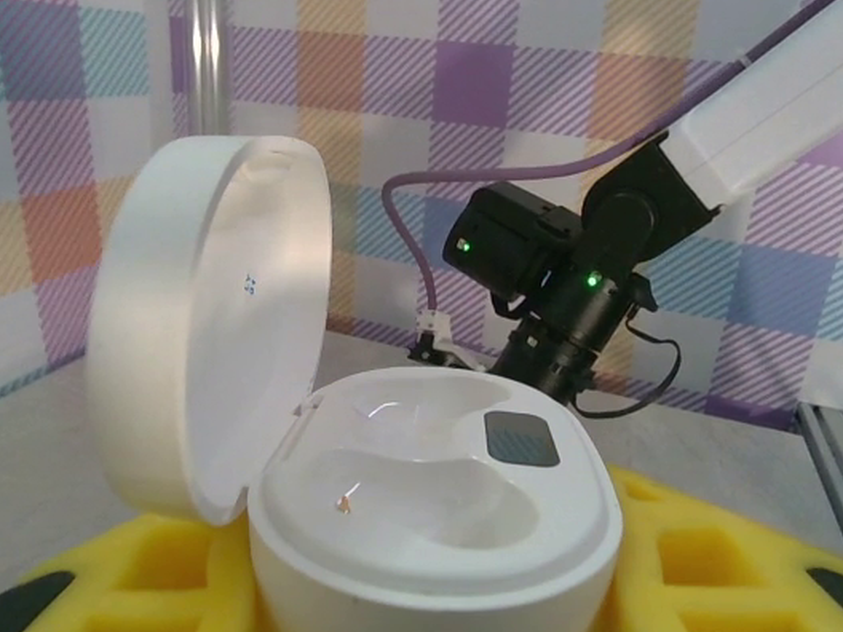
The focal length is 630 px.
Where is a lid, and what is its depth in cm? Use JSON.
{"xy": [251, 265], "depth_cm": 7.9}
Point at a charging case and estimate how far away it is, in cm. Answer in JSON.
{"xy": [431, 506], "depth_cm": 6.0}
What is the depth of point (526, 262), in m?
0.408
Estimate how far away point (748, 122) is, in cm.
32.9
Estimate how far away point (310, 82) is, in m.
0.758
